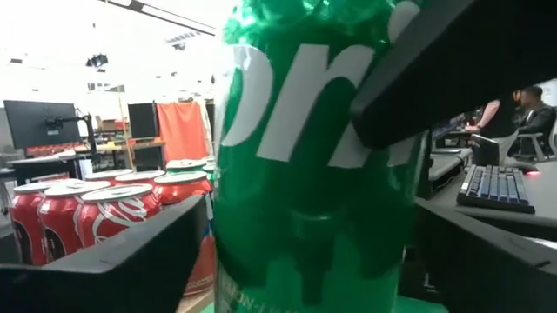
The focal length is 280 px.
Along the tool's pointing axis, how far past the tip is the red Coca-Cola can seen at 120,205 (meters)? 0.10
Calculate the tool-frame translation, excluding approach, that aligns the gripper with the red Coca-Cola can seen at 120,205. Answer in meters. left by 0.14; down by 0.06
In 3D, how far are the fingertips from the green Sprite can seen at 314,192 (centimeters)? 4
